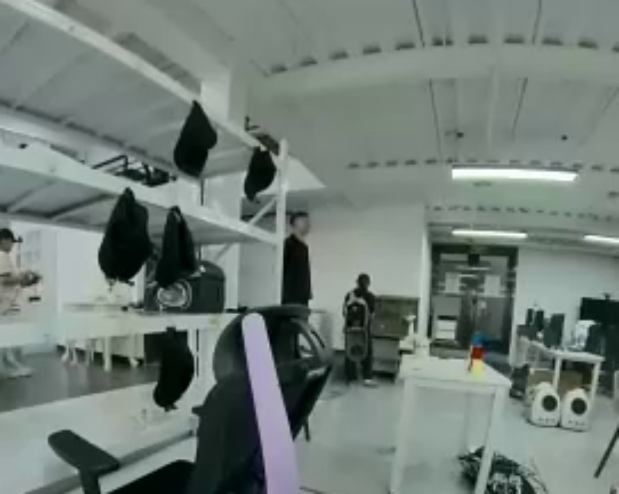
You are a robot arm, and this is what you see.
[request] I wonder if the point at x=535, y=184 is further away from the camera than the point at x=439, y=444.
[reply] yes
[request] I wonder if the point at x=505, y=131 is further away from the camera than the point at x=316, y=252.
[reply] no
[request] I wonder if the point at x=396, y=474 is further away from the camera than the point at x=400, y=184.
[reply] no
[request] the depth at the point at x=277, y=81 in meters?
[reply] It's 2.67 m away.
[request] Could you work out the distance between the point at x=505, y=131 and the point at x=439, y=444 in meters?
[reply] The distance is about 2.91 m.
